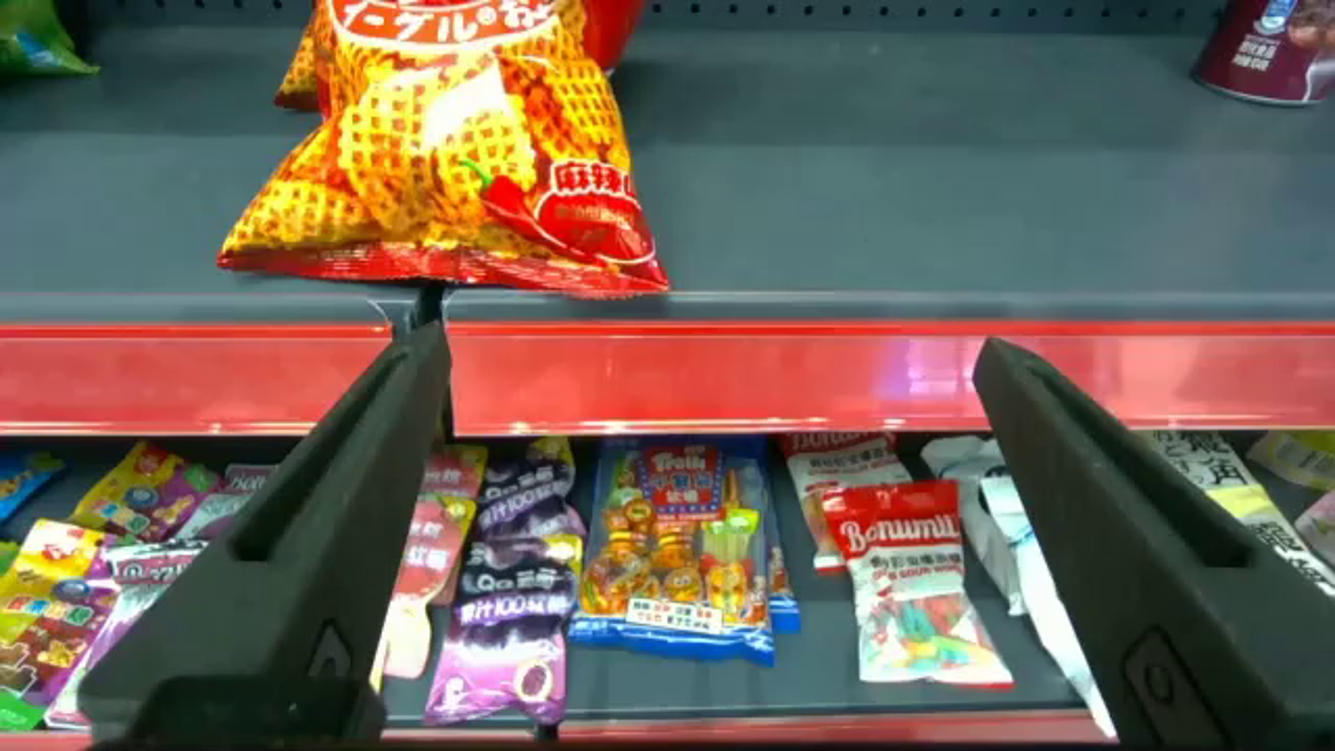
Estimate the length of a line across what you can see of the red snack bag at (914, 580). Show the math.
Physical size ≈ 16.1 cm
Edges: (894, 486), (935, 678)
Apparent size = √((935 - 894)² + (678 - 486)²) = 196 px
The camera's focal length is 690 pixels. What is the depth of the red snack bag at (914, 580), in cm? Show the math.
Distance = focal length × physical size / apparent size = 690 × 16.1 / 196 = 56.7 cm
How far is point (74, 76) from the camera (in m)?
0.382
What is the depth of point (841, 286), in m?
0.244
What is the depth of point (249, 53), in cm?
40.6
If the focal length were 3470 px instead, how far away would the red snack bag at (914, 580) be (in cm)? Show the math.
Distance = focal length × physical size / apparent size = 3470 × 16.1 / 196 = 285.0 cm
